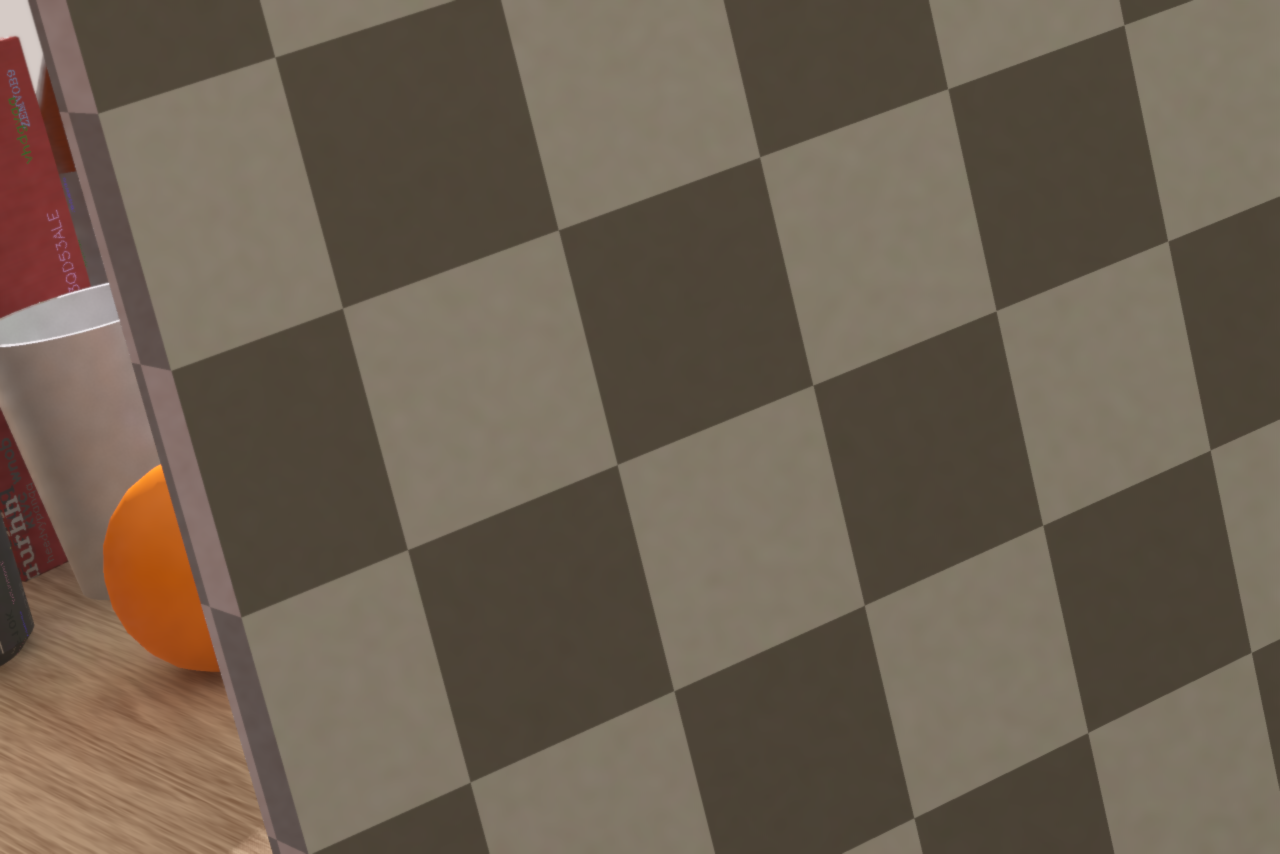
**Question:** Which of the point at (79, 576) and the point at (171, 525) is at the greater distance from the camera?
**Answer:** the point at (79, 576)

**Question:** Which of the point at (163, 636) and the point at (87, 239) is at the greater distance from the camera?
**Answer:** the point at (87, 239)

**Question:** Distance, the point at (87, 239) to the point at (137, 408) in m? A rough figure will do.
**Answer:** 0.3 m

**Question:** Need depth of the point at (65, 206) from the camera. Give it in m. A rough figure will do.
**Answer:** 1.3 m

